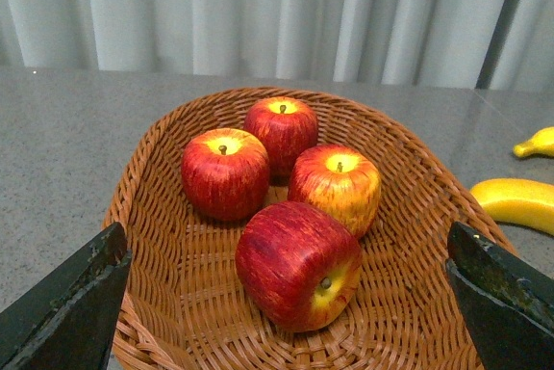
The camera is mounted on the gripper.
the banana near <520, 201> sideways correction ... 22.7 cm right.
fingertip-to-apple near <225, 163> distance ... 17.9 cm.
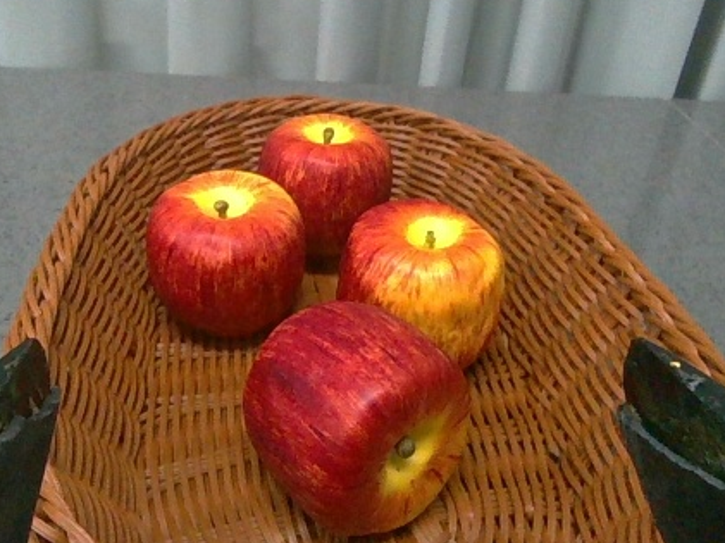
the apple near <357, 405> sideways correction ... 1.8 cm right.
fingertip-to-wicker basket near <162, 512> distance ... 16.1 cm.
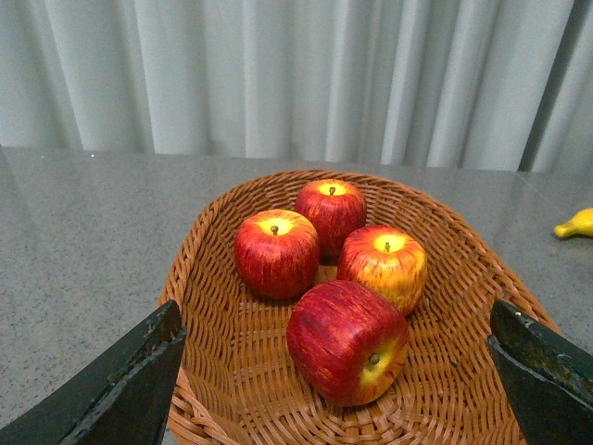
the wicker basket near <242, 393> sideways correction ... 4.3 cm left.
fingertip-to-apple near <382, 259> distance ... 16.6 cm.
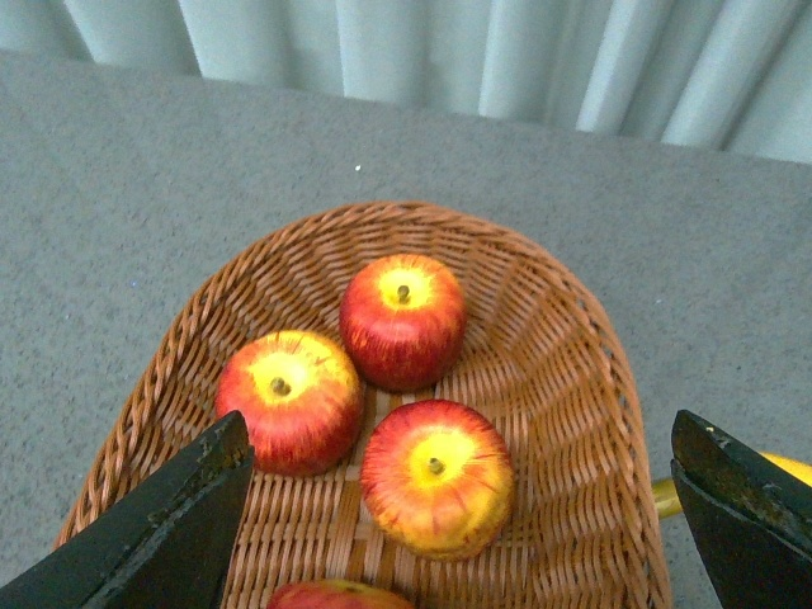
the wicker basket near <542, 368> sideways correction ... 6.9 cm right.
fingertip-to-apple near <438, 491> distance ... 11.6 cm.
